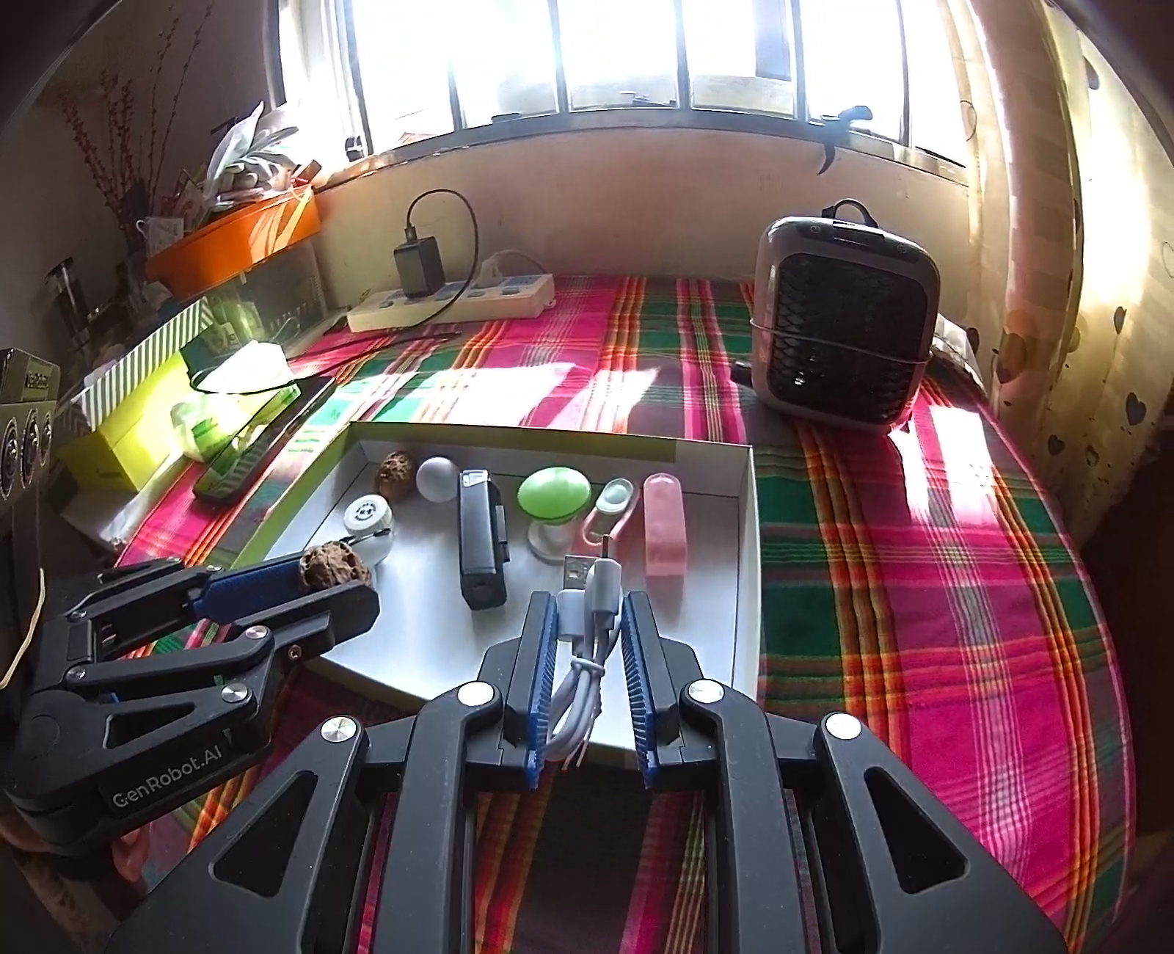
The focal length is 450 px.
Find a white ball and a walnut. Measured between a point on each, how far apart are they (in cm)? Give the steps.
White ball: pixel (438, 475), depth ≈ 23.5 cm
Walnut: pixel (328, 564), depth ≈ 13.7 cm
Difference in the image plane ≈ 3.6 cm
Depth difference = 23.5 - 13.7 = 9.8 cm
Distance = √(difference in the image plane² + depth difference²) = √(3.6² + 9.8²) = 10.4 cm
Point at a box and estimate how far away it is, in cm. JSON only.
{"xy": [425, 643], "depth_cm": 18.6}
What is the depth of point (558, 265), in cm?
52.5
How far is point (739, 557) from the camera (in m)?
0.202
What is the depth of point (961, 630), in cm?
15.6
